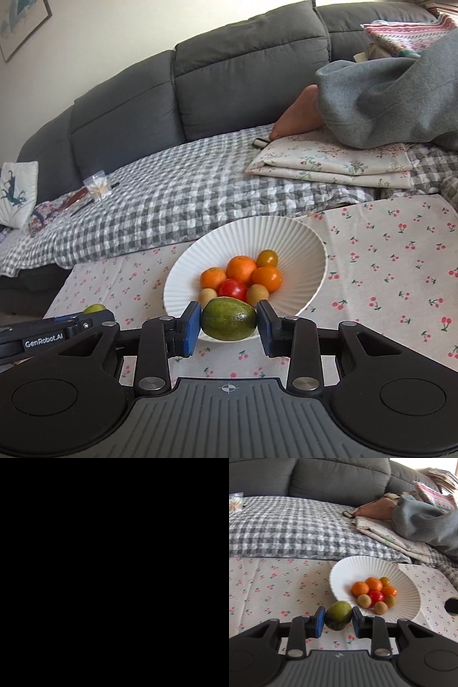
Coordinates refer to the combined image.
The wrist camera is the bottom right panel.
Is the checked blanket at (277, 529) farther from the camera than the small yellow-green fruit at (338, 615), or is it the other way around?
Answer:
the checked blanket
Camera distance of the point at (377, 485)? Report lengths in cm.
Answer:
77 cm
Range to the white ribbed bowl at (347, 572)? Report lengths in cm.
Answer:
34 cm
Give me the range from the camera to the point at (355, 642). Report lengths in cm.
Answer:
24 cm
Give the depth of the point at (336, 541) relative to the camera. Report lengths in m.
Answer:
0.42 m
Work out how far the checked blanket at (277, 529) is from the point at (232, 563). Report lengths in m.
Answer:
0.16 m
